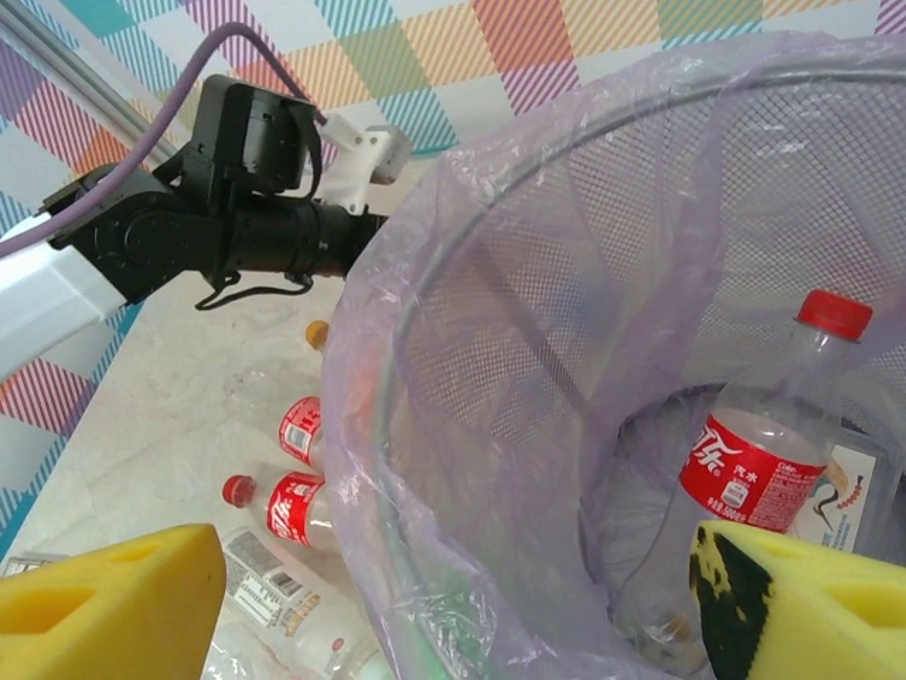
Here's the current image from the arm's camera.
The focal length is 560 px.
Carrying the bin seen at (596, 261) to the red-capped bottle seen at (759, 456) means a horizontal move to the right in the frame.
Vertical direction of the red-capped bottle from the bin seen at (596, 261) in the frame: down
